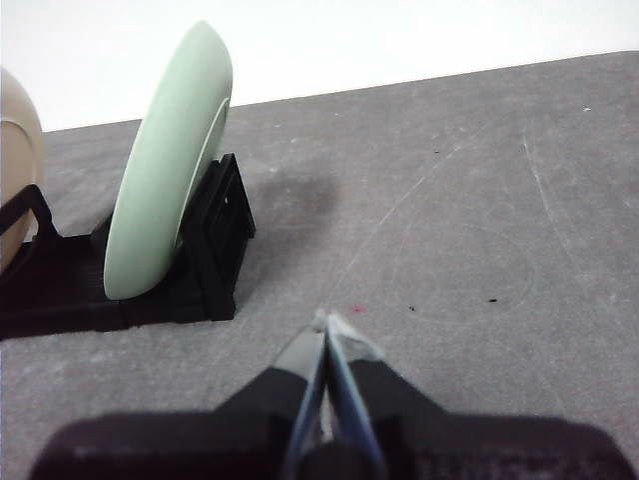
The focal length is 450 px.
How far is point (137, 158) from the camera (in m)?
0.225
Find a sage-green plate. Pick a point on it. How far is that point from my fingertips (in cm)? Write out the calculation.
Where the fingertips would meet: pixel (326, 325), depth ≈ 13.4 cm
Sage-green plate: pixel (176, 144), depth ≈ 23.9 cm
Ahead = object depth − fingertip depth = 23.9 − 13.4 = 10.5 cm
Right of the fingertips ≈ -8.0 cm
Down from the fingertips ≈ -7.6 cm
Distance = √(ahead² + right² + down²) = √(10.5² + (-8.0)² + (-7.6)²) = 15.2 cm
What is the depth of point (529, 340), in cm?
26.5
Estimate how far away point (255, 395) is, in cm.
8.4
